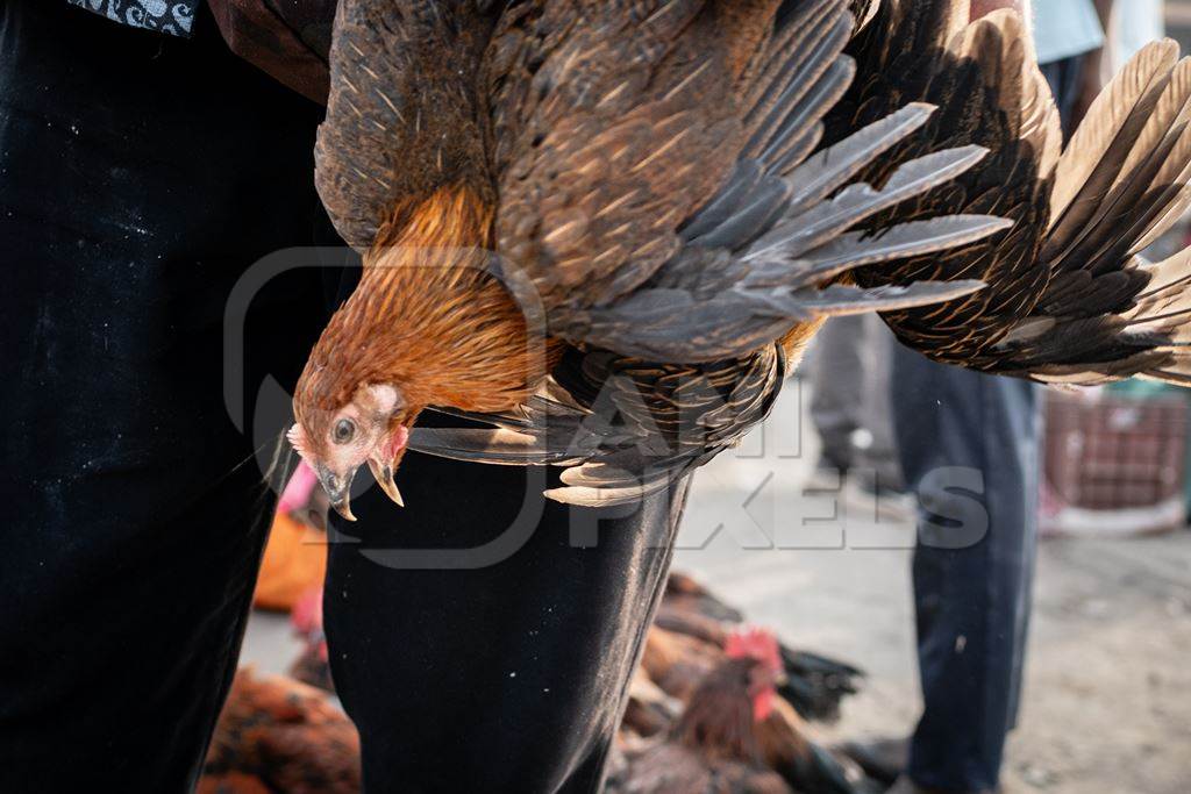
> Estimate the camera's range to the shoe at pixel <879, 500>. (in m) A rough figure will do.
4.9 m
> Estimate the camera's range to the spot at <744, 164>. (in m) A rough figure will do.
2.2 m
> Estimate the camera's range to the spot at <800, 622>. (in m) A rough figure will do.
4.1 m
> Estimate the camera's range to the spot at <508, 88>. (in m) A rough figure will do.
2.2 m
